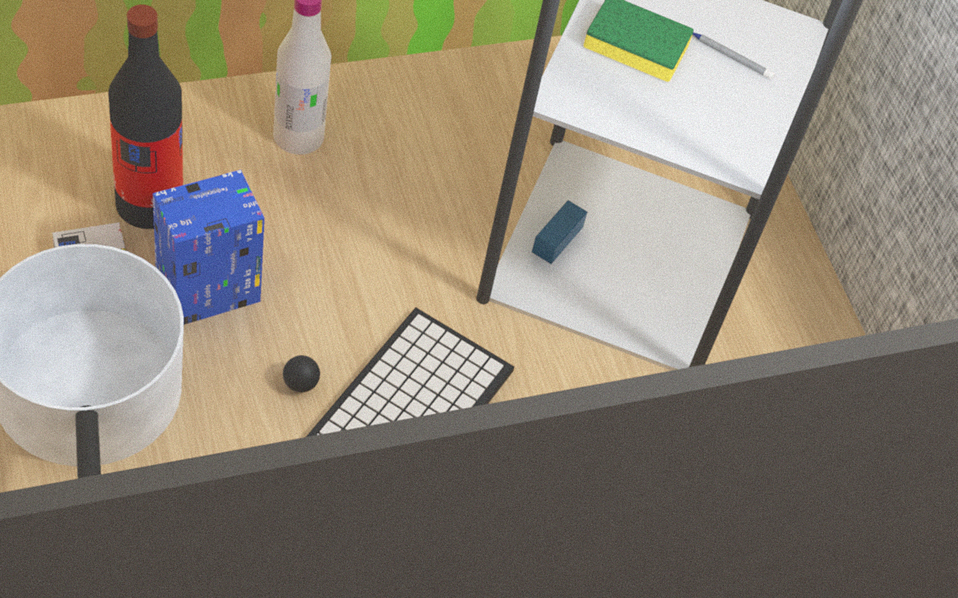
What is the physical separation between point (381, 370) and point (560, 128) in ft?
1.326

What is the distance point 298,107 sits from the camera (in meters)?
1.964

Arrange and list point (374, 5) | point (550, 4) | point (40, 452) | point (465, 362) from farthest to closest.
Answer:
point (374, 5)
point (465, 362)
point (40, 452)
point (550, 4)

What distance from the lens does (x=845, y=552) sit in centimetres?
163.5

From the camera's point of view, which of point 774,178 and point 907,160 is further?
point 907,160

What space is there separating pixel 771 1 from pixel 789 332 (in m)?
0.411

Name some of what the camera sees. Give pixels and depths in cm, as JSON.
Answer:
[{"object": "pen", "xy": [734, 55], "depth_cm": 175.4}, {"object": "block", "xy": [559, 232], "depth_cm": 196.6}]

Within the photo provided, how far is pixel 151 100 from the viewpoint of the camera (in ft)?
5.845

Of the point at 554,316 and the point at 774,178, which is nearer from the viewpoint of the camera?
the point at 774,178

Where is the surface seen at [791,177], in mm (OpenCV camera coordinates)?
(380, -148, 2106)

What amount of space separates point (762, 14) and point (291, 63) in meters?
0.516

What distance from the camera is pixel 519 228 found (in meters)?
2.002

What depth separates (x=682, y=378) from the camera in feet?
4.193

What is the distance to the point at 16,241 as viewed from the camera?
6.261ft

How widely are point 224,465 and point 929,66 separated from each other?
928mm

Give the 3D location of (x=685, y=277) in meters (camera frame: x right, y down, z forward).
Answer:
(0.238, -0.025, 1.992)

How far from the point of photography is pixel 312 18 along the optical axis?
1.872 meters

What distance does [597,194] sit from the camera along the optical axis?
2047 mm
